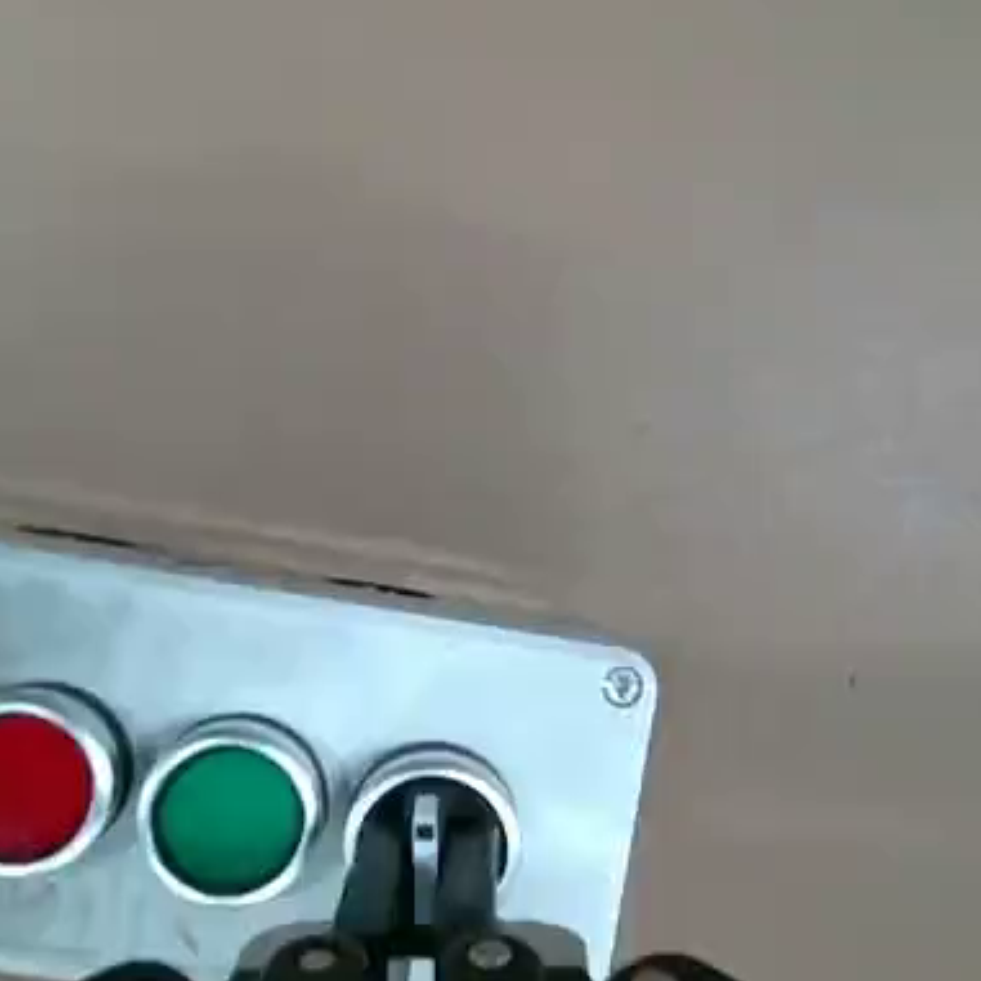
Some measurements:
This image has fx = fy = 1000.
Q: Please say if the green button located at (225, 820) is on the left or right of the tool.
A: left
